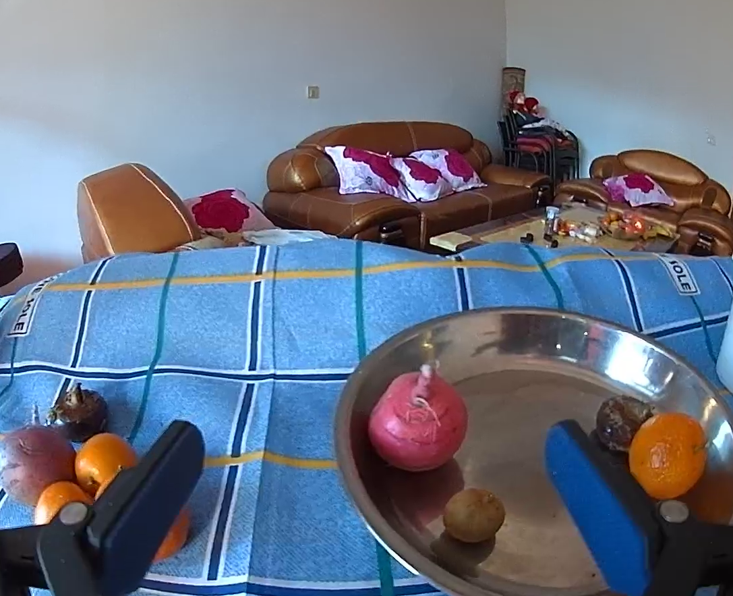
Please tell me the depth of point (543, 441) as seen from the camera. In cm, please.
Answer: about 21.9 cm
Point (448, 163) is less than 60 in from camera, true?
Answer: no
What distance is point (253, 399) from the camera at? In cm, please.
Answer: about 25.9 cm
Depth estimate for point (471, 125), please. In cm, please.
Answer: about 375.3 cm
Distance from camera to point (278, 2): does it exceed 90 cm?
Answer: yes
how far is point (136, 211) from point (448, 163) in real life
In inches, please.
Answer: about 90.5 in
